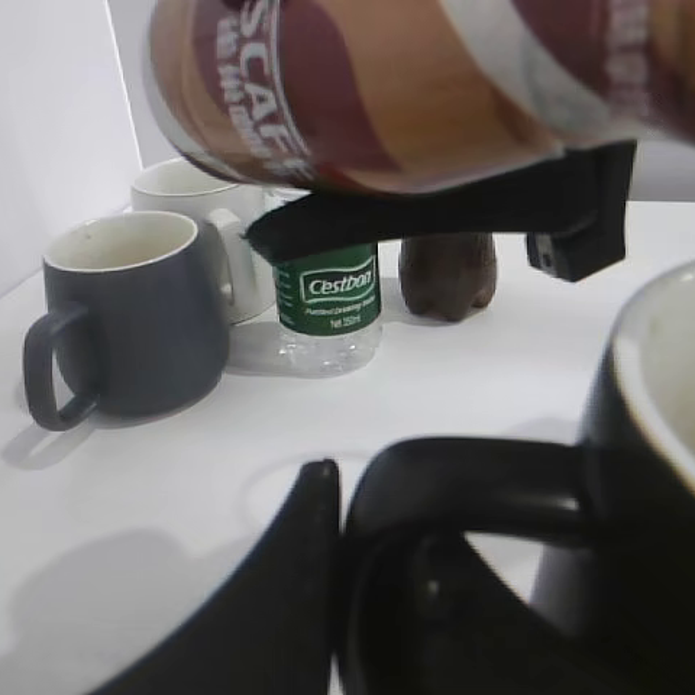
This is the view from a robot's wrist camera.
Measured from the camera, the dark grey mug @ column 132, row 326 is 34.1 cm away.
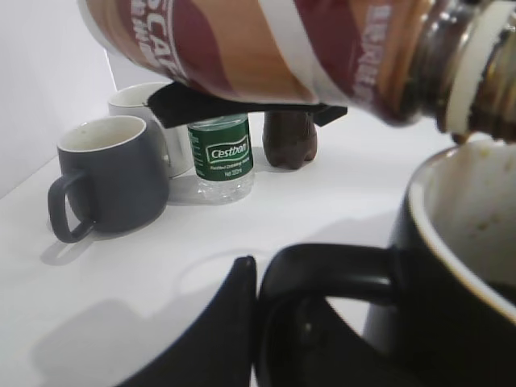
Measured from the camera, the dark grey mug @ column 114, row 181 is 33.7 cm away.
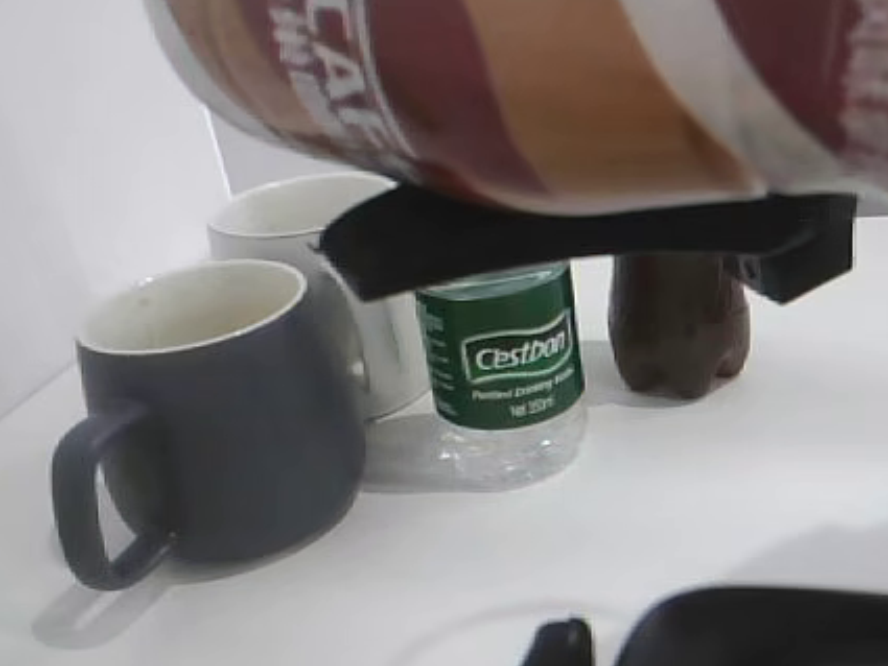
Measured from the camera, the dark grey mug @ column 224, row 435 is 33.7 cm away.
